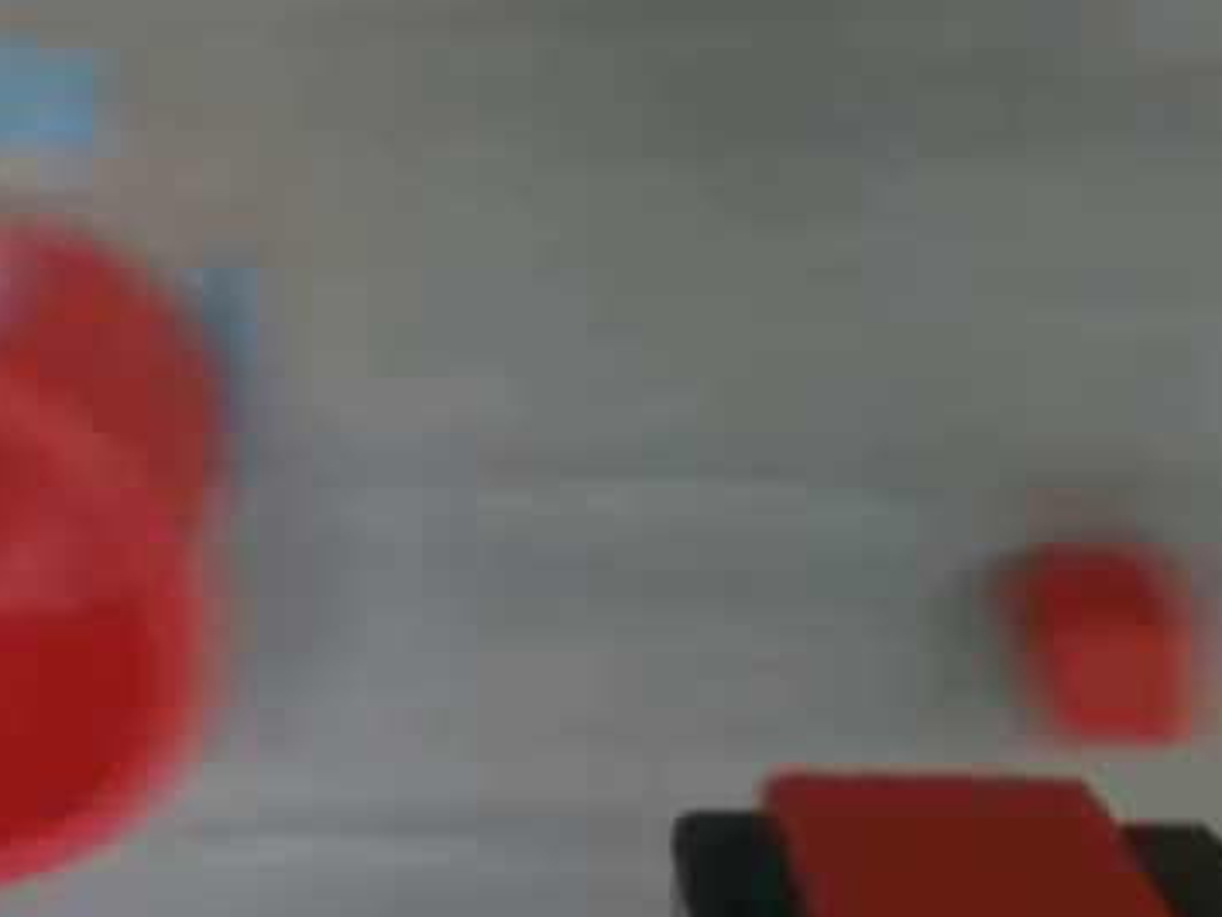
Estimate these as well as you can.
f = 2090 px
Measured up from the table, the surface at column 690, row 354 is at 0.0 inches.
